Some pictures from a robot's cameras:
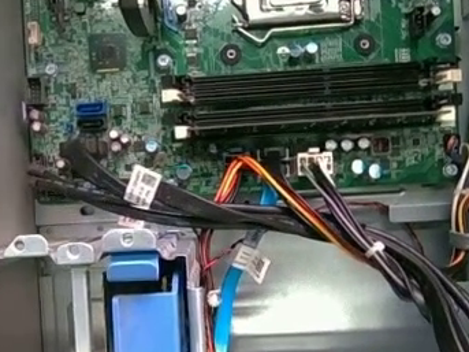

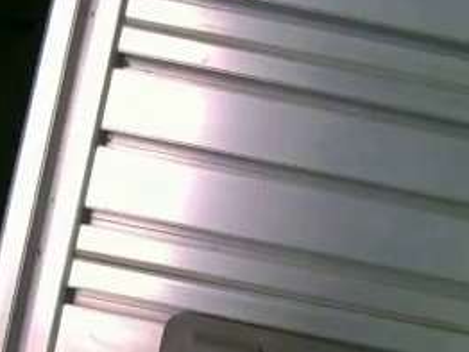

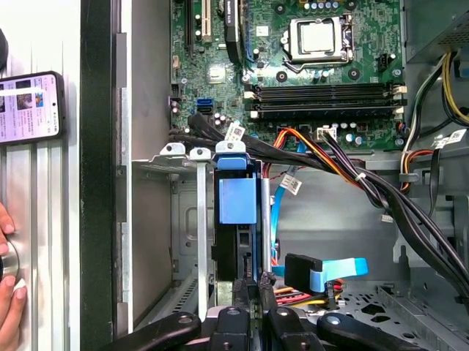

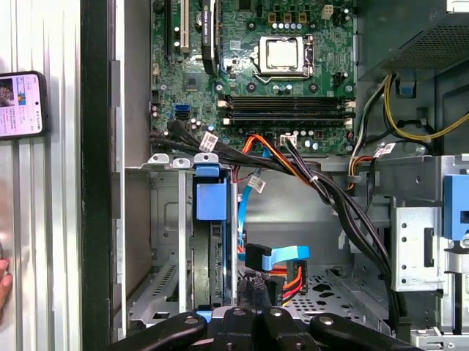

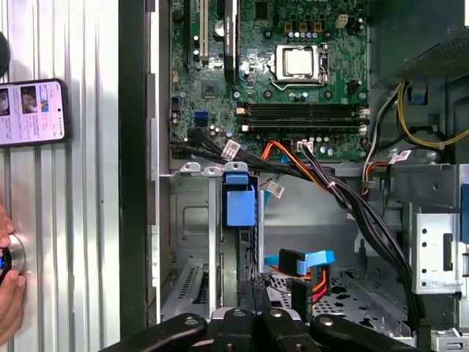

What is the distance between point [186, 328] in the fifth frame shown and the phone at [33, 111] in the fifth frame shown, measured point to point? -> Roughly 37.4 cm.
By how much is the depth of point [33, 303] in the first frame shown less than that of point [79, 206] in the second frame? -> 4.9 cm.
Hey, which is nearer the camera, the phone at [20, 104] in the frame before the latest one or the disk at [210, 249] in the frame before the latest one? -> The disk.
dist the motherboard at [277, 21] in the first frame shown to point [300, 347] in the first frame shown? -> Roughly 19.1 cm.
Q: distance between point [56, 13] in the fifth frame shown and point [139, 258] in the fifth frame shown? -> Roughly 35.8 cm.
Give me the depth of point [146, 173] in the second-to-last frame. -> Roughly 33.7 cm.
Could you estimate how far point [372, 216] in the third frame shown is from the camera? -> Roughly 31.3 cm.
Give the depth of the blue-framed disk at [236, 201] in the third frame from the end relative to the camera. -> Roughly 16.7 cm.
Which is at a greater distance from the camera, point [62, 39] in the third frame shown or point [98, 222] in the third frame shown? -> Point [62, 39] in the third frame shown.
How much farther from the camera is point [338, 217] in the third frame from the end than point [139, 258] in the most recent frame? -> 11.5 cm.
